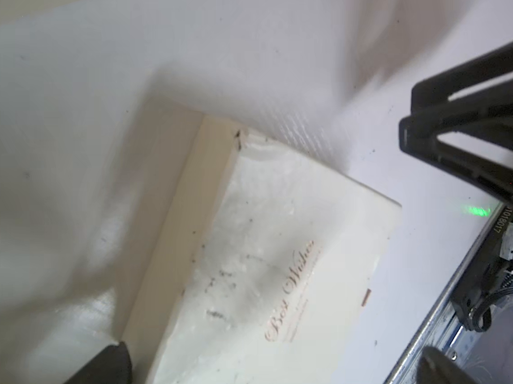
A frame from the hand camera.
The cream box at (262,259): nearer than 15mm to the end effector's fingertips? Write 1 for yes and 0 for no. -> 0
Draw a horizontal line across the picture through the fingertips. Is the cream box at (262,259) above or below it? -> above
